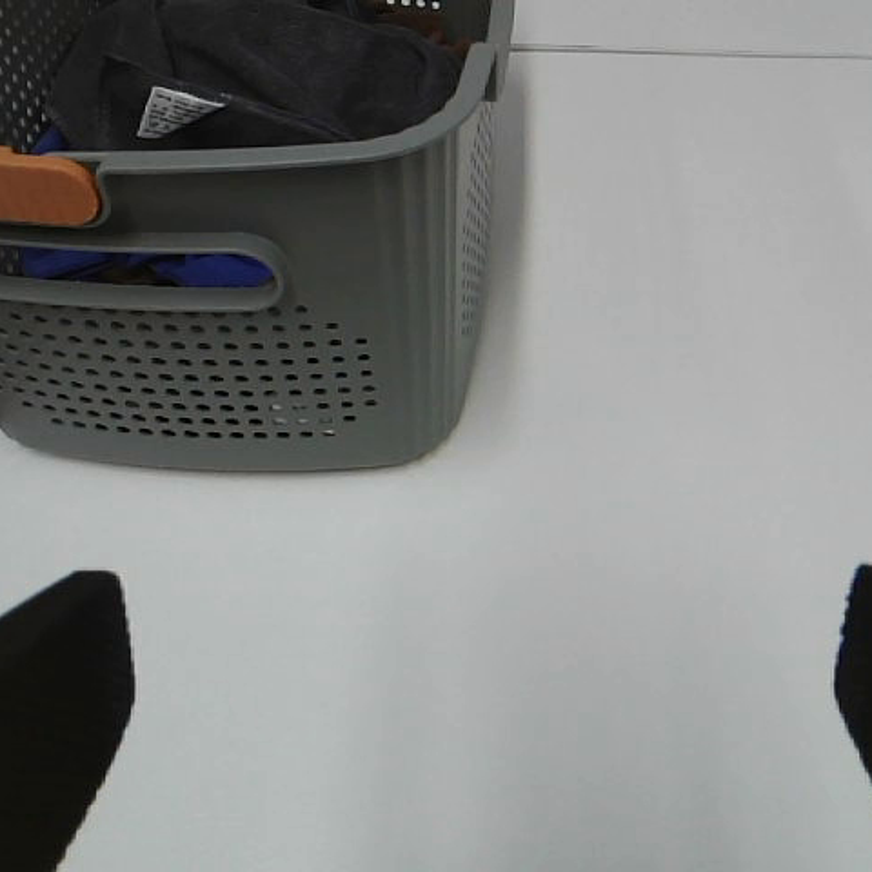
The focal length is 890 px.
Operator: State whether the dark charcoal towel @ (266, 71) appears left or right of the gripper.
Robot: left
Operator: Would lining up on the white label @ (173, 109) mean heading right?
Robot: no
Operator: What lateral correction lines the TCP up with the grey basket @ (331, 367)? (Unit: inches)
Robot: left: 2.4in
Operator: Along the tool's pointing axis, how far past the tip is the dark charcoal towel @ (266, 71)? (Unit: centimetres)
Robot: 40.6cm
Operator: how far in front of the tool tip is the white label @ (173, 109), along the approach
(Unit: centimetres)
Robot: 34.8cm
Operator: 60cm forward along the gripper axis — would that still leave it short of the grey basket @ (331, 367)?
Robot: no
